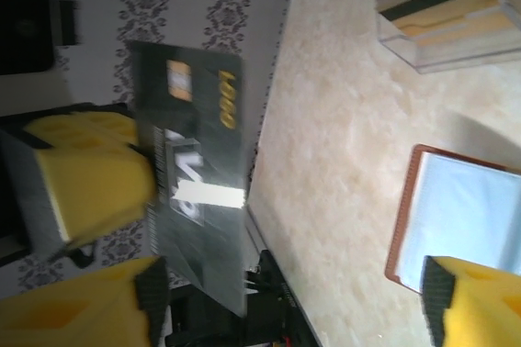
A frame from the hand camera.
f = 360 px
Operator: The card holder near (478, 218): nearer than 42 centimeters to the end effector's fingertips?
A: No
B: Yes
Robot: B
